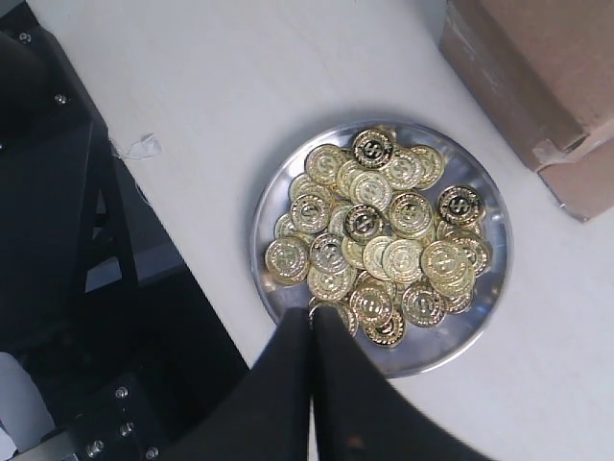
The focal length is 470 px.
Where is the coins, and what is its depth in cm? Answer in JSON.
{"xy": [383, 240], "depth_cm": 37.4}
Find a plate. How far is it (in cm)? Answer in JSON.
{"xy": [463, 337], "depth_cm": 35.7}
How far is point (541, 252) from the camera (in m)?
0.37
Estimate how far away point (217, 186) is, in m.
0.41
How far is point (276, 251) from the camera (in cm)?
38.5
